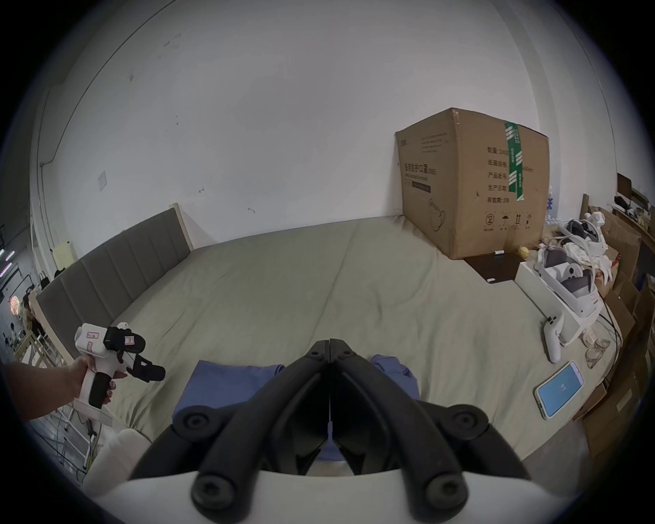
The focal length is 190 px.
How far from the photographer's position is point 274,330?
43.4 cm

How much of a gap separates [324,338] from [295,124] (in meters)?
1.083

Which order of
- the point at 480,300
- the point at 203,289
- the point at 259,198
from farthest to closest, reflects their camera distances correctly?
1. the point at 259,198
2. the point at 203,289
3. the point at 480,300

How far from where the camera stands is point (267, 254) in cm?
86.8

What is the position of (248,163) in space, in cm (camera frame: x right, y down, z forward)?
(-47.1, -59.1, 100.5)

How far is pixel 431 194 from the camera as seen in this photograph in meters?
0.677

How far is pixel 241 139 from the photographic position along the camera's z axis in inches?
36.61

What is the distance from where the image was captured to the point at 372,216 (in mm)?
1145

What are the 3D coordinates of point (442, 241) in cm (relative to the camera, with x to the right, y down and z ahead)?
(43.1, -7.9, 63.8)

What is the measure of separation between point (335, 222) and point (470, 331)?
0.941m

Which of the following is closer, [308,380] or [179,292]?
[308,380]

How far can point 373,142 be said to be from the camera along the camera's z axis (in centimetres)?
93.9

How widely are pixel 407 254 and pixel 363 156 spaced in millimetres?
660

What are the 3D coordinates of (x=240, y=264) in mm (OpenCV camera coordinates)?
(-390, 9, 817)

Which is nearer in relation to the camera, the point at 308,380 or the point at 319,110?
the point at 308,380

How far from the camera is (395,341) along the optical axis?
13.99 inches

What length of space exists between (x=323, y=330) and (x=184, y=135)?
146.0cm

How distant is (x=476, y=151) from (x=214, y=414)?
0.725 meters

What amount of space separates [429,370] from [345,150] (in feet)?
3.528

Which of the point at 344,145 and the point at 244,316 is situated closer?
the point at 244,316

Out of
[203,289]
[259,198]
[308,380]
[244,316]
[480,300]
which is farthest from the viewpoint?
[259,198]

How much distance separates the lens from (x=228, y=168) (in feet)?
3.318

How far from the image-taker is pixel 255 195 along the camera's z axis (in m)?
1.097
